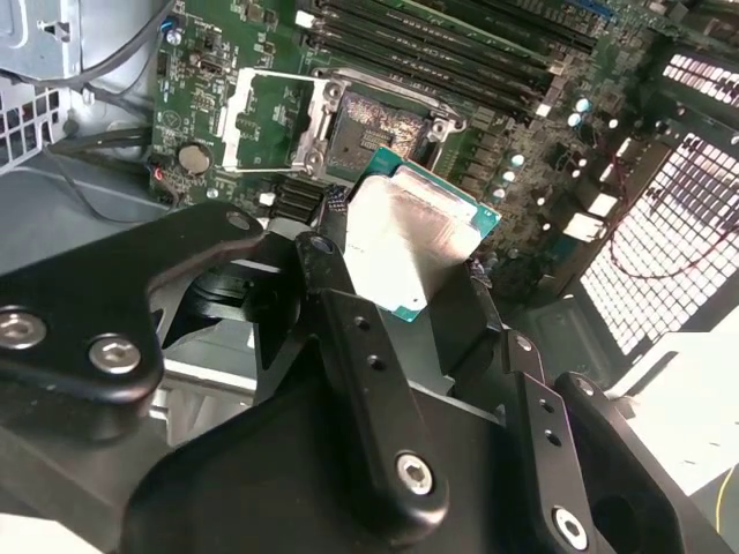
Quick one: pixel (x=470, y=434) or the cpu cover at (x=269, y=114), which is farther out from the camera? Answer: The cpu cover at (x=269, y=114).
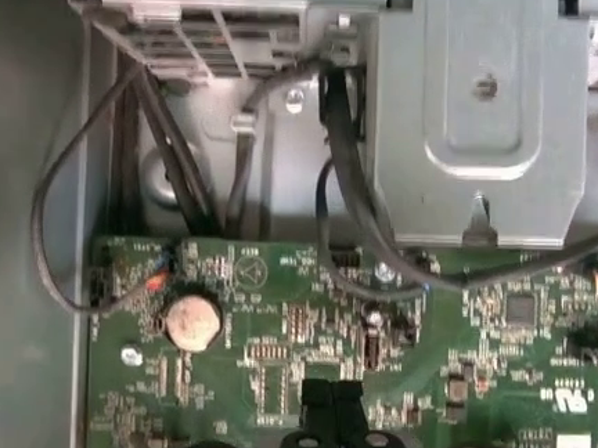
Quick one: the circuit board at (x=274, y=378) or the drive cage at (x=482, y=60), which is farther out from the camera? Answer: The circuit board.
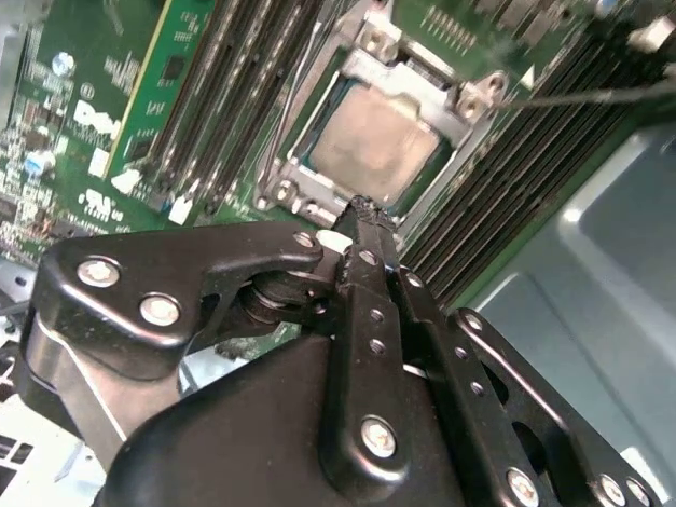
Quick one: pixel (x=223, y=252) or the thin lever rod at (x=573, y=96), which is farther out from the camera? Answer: The thin lever rod at (x=573, y=96).
